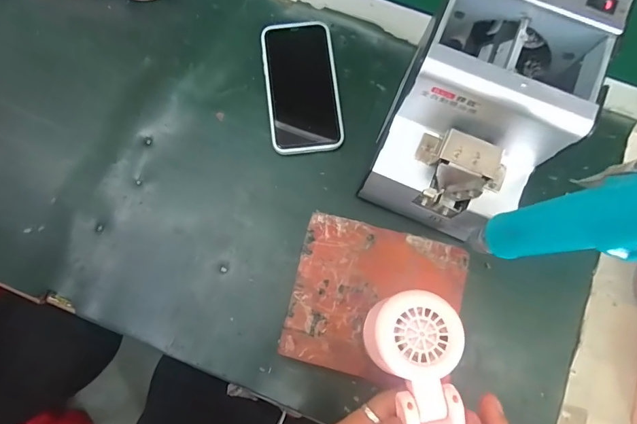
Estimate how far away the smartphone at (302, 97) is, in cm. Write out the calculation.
Edge pixels: (294, 23), (309, 153)
Actual size parallel to the image plane ~ 14.0 cm
Size in pixels = sqrt((309 - 294)**2 + (153 - 23)**2) = 131 px
Focal length ~ 400 px
Depth = focal length * actual size / size in pixels = 400 * 14.0 / 131 = 42.7 cm
